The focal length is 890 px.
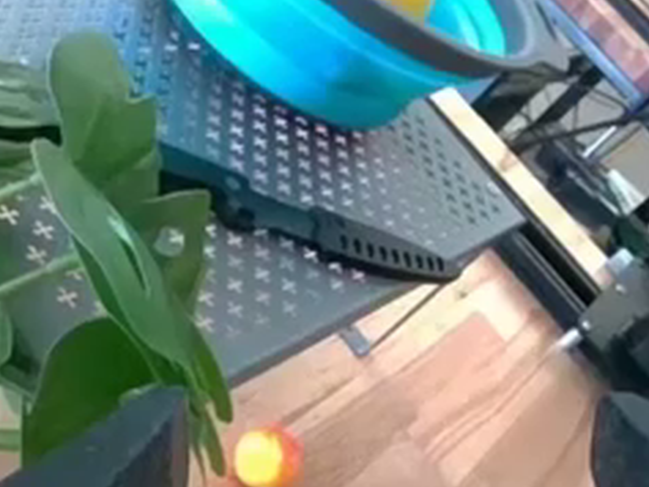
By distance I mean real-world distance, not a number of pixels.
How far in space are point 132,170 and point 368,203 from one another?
0.211 meters

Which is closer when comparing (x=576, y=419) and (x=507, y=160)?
(x=576, y=419)

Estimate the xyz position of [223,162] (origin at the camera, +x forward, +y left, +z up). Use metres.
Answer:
(0.354, 0.041, 0.032)

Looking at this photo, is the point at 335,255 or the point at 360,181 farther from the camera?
the point at 360,181

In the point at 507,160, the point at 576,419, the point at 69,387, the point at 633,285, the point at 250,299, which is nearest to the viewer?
the point at 69,387

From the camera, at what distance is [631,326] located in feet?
2.428

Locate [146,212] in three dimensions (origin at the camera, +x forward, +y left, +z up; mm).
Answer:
(204, 41, 7)

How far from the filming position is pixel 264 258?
0.328 m

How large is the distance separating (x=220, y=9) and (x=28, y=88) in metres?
0.195

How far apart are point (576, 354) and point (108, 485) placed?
70.0 cm

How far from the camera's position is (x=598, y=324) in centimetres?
73.7

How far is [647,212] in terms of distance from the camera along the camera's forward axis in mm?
2752

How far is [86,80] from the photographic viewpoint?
180mm

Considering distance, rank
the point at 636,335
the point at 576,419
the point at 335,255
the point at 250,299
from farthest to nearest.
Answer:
the point at 636,335
the point at 576,419
the point at 335,255
the point at 250,299

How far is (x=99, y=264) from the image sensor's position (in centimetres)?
15.0

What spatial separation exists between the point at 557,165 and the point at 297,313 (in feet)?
8.462

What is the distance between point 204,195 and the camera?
22.5 centimetres

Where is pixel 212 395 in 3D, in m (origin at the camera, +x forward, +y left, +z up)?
(0.204, 0.026, -0.035)

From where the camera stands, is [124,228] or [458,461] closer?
[124,228]

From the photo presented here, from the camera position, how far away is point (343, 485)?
0.477 m

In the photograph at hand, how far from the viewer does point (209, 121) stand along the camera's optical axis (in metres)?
0.367

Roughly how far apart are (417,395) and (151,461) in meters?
0.494
